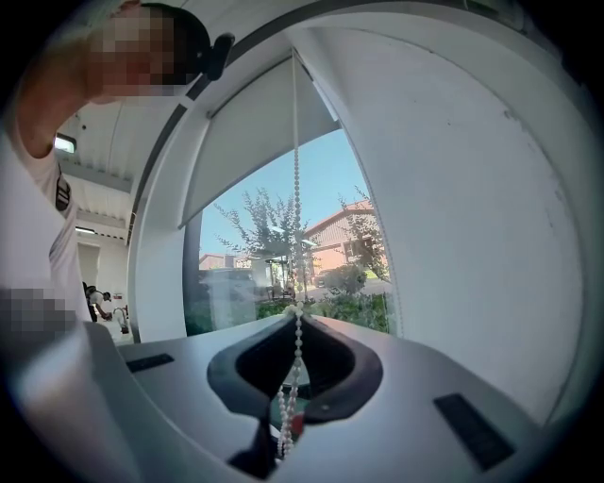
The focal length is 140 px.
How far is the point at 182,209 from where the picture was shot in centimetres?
54.5

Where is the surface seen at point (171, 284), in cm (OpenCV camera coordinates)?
(-54.0, 17.1, 45.8)

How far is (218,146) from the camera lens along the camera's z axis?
1.664 feet

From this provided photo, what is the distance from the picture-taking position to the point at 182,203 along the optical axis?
0.558 metres

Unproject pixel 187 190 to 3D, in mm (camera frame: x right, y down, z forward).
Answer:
(-562, -264, 569)

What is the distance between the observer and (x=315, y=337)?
8.3 cm

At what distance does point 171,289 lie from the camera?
1.483 ft

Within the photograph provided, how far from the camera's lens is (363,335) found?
0.071 meters

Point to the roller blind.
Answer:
(250,142)

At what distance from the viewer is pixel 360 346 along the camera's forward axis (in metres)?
0.062

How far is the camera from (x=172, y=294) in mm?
448
